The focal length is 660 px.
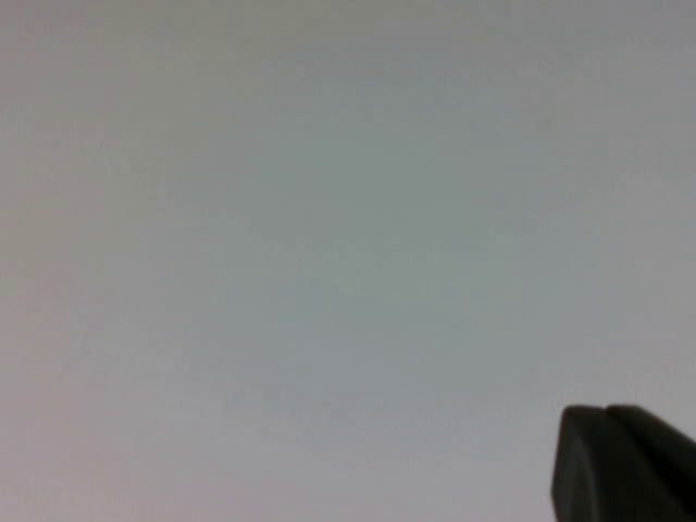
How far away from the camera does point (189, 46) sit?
0.460 m

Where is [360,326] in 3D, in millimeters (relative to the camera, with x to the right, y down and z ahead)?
(16, 43, 479)

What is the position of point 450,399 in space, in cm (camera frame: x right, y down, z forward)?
(8.2, 9.6, 48.2)

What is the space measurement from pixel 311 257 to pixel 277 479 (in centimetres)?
17.2

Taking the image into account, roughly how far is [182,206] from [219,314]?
0.276 ft

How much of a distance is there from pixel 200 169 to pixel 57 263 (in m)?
0.130

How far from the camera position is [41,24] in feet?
1.525

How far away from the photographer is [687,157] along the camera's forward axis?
449 mm

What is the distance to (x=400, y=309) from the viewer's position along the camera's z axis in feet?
1.559

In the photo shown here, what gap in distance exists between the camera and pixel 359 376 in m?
0.485

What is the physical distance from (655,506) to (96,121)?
1.525ft

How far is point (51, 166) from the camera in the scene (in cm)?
47.9

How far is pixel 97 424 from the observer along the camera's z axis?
1.659ft

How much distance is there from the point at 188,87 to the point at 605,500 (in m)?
0.435

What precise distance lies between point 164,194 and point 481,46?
24.4 cm

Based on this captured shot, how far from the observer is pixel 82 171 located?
478 mm

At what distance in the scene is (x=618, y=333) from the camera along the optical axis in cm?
46.7

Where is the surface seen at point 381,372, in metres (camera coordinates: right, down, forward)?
(0.031, 0.077, 0.483)
